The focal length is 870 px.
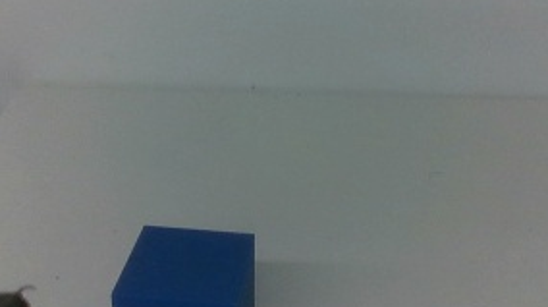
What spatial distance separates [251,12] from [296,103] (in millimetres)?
72

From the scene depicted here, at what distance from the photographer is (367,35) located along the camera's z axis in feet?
2.045

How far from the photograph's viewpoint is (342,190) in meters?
0.519

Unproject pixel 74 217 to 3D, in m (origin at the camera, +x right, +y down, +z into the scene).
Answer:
(-0.112, 0.036, 0.491)

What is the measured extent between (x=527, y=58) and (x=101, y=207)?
0.323m

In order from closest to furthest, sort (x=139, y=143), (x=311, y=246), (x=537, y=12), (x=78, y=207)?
(x=311, y=246)
(x=78, y=207)
(x=139, y=143)
(x=537, y=12)

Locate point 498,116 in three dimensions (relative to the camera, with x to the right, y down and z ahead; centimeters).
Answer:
(15.7, -2.6, 60.8)

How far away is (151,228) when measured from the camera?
1.264 ft

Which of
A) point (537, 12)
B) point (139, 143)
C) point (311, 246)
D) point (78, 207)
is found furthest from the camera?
point (537, 12)

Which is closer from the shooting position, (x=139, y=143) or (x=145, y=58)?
(x=139, y=143)

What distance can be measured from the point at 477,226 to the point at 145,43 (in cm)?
28.3

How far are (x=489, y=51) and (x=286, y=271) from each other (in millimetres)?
266

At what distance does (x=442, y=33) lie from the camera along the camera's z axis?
619mm

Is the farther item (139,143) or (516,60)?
(516,60)

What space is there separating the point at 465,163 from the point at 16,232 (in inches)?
10.77

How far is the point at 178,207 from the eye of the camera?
0.502 meters

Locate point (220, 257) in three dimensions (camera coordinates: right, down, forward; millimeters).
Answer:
(-22, 44, 366)

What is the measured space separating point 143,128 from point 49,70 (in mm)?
108

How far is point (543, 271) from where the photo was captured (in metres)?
0.448

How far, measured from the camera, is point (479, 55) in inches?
24.64

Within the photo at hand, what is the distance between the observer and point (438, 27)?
618 millimetres

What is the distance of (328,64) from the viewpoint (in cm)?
63.6
